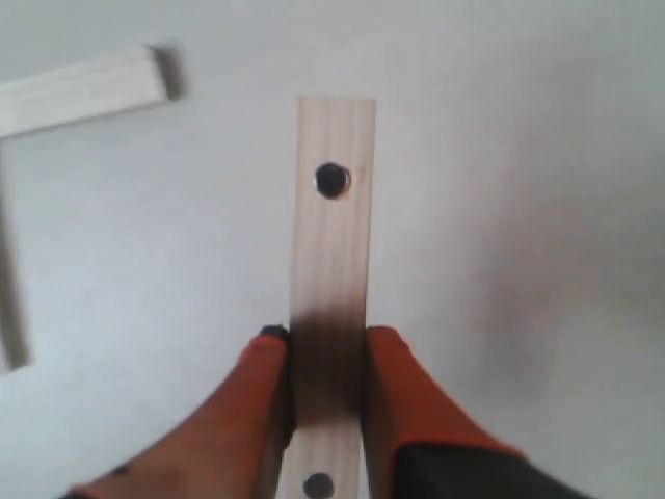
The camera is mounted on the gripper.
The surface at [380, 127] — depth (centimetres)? 17.2 cm.
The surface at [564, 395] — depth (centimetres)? 17.2 cm.
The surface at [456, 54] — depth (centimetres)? 16.6 cm.
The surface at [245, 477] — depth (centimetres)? 6.2 cm.
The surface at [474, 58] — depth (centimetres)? 16.6 cm.
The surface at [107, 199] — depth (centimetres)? 18.8 cm.
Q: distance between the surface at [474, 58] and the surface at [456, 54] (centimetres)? 0.6 cm.
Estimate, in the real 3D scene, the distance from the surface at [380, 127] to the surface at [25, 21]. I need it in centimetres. 13.4 cm.
